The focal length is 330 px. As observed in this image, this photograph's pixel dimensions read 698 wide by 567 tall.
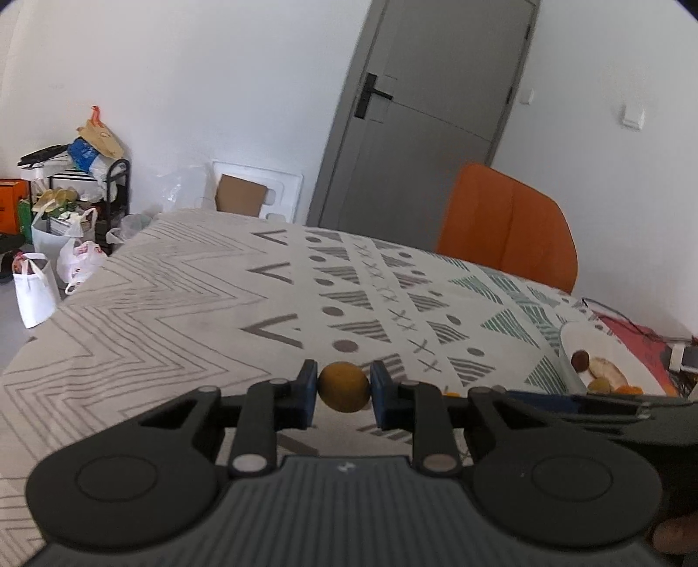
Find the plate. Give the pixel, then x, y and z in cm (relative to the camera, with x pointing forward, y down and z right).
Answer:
(572, 336), at (29.9, 5.0, 25.4)

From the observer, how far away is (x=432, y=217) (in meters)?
1.709

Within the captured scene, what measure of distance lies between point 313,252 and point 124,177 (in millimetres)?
1552

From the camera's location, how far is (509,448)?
6.0cm

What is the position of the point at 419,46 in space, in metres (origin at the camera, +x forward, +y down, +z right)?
(1.216, -1.194, 0.353)

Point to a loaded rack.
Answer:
(70, 209)

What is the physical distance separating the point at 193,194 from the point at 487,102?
1550 mm

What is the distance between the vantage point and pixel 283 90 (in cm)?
128.0

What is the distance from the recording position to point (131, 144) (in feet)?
4.136

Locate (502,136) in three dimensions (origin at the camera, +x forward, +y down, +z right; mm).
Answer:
(1482, -851, 856)

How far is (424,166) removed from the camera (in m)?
1.559

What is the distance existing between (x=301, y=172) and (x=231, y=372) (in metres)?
1.476

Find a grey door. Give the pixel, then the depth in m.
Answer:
(418,130), 1.456 m

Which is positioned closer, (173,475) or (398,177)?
(173,475)

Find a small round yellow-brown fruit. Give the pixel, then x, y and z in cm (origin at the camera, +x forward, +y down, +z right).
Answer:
[343,387], at (12.7, 3.9, -0.1)

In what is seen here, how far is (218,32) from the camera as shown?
1.058 meters

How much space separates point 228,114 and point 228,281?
1.402 metres

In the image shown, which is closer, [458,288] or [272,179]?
[458,288]

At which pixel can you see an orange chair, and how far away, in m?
[506,230], 0.758 m

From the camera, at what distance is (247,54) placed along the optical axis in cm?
115.4

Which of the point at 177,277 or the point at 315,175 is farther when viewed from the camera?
the point at 315,175

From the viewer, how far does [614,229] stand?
823 mm
